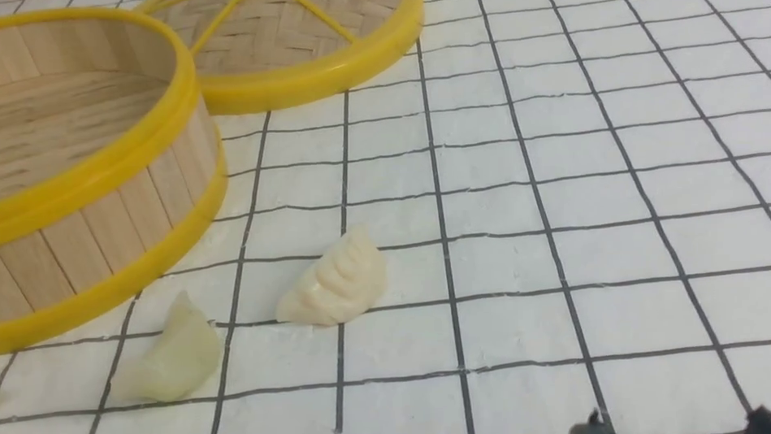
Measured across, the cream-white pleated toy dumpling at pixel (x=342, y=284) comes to 3 cm.
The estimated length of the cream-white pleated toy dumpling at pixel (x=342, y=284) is 5 cm.
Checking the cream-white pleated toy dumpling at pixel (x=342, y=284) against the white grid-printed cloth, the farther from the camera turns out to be the white grid-printed cloth.
